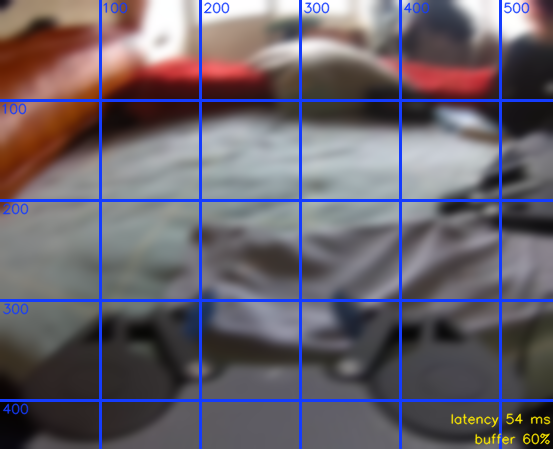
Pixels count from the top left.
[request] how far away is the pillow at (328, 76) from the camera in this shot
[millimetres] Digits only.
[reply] 595
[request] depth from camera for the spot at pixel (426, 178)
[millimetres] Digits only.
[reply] 322
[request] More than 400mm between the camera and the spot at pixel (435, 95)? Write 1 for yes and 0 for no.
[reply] 1
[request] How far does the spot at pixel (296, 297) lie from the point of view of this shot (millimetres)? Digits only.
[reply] 181
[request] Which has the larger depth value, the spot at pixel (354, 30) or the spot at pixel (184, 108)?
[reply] spot at pixel (354, 30)
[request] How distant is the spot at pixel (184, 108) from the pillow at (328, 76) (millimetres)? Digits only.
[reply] 460
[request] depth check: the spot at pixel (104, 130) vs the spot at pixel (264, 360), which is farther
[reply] spot at pixel (104, 130)
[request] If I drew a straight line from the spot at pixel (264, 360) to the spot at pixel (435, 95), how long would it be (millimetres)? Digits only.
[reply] 958
